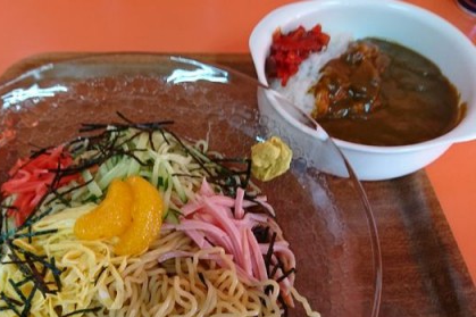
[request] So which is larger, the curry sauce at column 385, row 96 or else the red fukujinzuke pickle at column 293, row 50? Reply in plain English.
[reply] Between the red fukujinzuke pickle at column 293, row 50 and the curry sauce at column 385, row 96, the bigger item is the curry sauce.
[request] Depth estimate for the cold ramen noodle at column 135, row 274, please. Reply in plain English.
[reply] The scene depth at the cold ramen noodle at column 135, row 274 is 42.2 centimeters.
